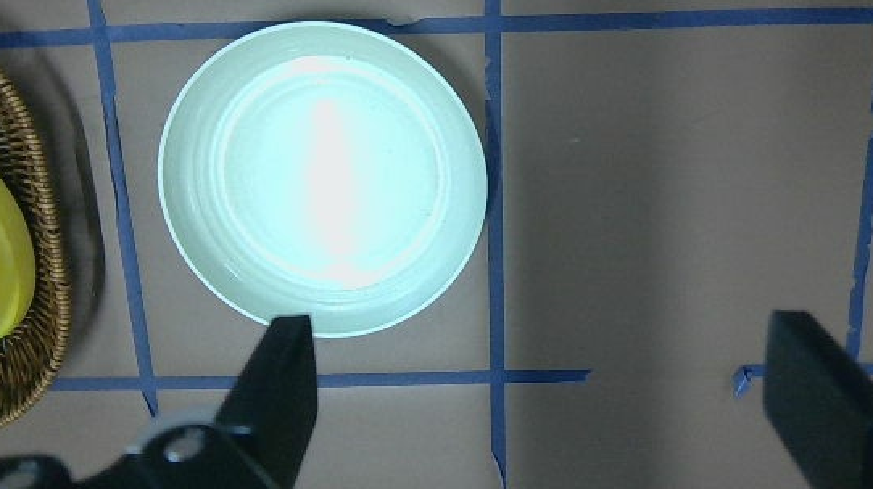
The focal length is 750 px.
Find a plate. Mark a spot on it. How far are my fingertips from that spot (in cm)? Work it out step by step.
Where the fingertips would meet: pixel (538, 334), depth ~ 15.9 cm
Plate: pixel (322, 169), depth ~ 46.8 cm
Forward = object depth - fingertip depth = 46.8 - 15.9 = 30.9 cm
Right of the fingertips ~ -11.2 cm
Down from the fingertips ~ -2.8 cm
Straight-line distance = sqrt(forward**2 + right**2 + down**2) = sqrt(30.9**2 + (-11.2)**2 + (-2.8)**2) = 33.0 cm
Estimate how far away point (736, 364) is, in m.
0.506
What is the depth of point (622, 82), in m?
0.462
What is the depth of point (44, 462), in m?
0.098
